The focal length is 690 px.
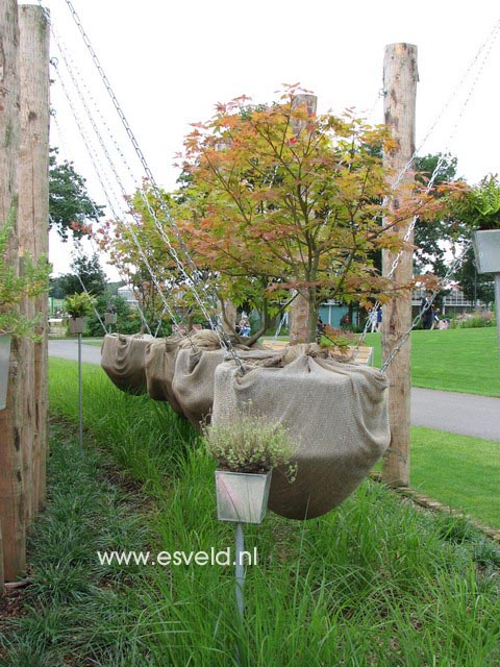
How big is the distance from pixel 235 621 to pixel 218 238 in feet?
6.53

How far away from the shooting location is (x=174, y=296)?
6695 millimetres

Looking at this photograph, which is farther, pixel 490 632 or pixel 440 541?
pixel 440 541

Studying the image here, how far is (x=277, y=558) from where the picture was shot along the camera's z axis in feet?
10.1

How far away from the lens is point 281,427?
7.34 ft

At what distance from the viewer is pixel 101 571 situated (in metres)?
3.08

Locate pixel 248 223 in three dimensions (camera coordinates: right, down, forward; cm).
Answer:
(-1, -52, 325)

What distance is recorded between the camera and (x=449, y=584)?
2807 millimetres

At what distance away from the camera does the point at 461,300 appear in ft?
205

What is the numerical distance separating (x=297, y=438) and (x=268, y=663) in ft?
2.30

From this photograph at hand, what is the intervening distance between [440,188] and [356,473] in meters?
1.50

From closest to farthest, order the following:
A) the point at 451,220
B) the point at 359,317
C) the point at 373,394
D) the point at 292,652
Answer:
the point at 292,652 < the point at 373,394 < the point at 451,220 < the point at 359,317

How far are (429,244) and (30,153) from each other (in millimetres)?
32741

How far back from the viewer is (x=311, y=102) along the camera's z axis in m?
4.49

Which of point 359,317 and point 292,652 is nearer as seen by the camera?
point 292,652

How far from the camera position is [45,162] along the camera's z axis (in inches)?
185

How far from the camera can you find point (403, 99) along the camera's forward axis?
4531mm

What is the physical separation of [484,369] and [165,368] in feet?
31.9

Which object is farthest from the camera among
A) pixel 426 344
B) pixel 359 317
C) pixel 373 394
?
pixel 359 317

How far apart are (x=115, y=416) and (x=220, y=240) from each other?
2.57m

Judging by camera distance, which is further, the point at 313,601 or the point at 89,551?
the point at 89,551

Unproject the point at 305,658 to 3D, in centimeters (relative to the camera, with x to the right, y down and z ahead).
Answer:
(16, 92, 196)

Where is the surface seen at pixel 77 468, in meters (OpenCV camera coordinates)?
(-1.19, 0.93, 4.75)
